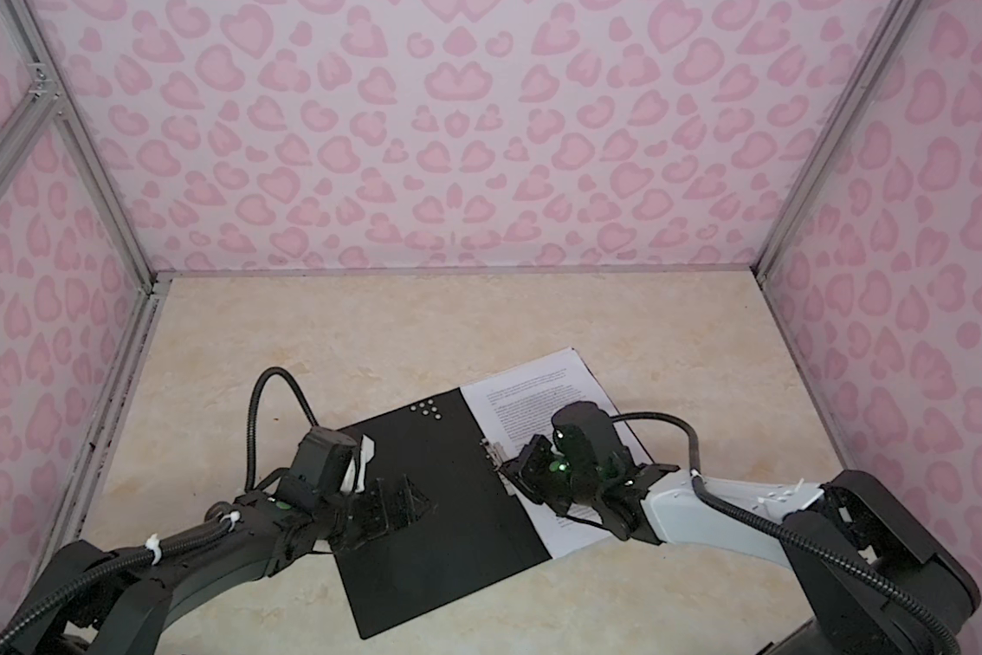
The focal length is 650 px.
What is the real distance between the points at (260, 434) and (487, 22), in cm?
64.7
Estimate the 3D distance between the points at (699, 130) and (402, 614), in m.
0.87
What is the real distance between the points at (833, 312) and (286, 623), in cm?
98.8
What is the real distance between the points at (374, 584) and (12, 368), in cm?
58.1
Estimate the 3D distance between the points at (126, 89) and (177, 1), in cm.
16.9
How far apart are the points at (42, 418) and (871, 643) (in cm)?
102.0
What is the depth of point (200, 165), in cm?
109.3
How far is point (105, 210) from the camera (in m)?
1.12
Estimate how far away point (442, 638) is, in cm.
82.2
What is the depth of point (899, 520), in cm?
48.6
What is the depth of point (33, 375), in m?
0.94
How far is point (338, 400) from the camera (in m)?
1.05
